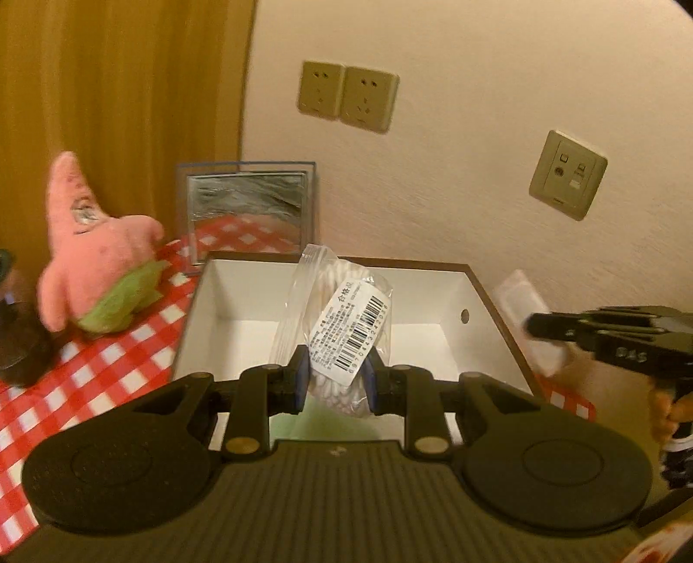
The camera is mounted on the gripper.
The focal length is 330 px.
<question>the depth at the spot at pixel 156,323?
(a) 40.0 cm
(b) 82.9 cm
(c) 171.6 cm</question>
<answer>a</answer>
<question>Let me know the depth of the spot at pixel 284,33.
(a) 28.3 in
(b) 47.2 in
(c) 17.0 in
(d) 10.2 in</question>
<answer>c</answer>
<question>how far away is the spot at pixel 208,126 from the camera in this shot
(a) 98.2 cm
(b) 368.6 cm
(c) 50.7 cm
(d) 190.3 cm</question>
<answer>c</answer>
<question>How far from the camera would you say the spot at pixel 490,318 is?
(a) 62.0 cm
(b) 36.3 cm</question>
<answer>b</answer>
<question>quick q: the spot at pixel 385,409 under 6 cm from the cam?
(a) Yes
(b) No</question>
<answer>b</answer>
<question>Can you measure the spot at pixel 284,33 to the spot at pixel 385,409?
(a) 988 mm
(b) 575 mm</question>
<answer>b</answer>
